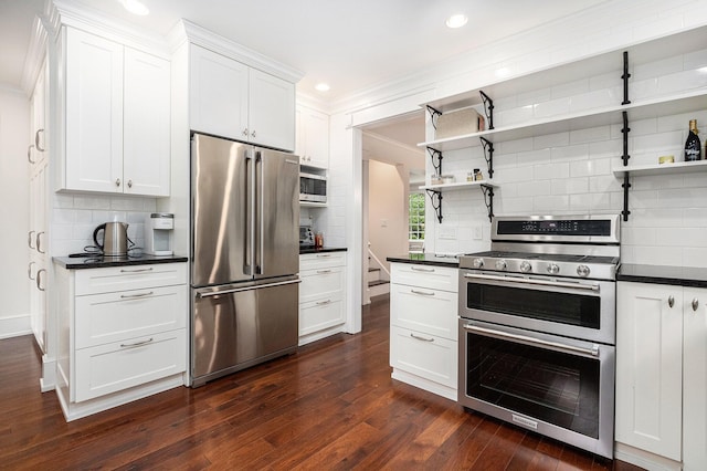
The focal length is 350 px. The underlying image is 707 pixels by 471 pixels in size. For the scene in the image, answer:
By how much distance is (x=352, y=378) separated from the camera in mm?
2801

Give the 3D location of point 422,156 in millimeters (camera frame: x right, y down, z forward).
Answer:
(1393, -1594, 7031)

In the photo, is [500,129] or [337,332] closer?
[500,129]

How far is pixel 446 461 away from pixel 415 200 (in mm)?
7482

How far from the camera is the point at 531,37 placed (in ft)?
8.66

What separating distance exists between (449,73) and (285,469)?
3.20 meters

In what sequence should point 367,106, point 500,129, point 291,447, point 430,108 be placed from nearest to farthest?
1. point 291,447
2. point 500,129
3. point 430,108
4. point 367,106

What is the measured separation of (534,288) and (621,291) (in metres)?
0.40

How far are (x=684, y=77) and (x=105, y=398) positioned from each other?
13.7 feet

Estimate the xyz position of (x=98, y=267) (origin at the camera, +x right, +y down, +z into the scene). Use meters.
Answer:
(-1.64, 0.20, 2.24)

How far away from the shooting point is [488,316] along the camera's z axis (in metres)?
2.18

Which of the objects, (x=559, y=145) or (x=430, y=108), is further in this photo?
(x=430, y=108)

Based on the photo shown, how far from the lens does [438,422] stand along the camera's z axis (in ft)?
7.11

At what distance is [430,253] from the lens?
3.15m

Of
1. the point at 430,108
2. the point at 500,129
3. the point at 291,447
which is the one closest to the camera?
the point at 291,447

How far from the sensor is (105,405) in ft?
7.59

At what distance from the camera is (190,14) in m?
2.50

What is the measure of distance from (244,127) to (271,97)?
44cm

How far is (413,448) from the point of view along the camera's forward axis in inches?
75.3

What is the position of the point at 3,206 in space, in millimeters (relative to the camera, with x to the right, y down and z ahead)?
(-3677, -308, 3664)

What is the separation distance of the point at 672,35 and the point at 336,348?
3326 millimetres

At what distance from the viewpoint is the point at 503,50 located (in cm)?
279

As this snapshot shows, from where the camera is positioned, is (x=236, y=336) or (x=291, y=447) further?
(x=236, y=336)
